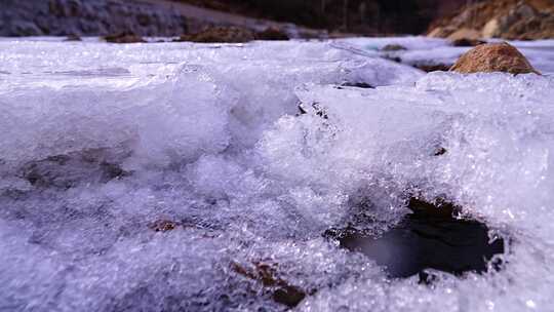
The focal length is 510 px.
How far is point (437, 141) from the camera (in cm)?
108.1
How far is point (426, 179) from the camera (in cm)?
106.2
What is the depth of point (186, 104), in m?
1.23
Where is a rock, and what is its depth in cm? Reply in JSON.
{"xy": [493, 61], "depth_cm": 148.3}
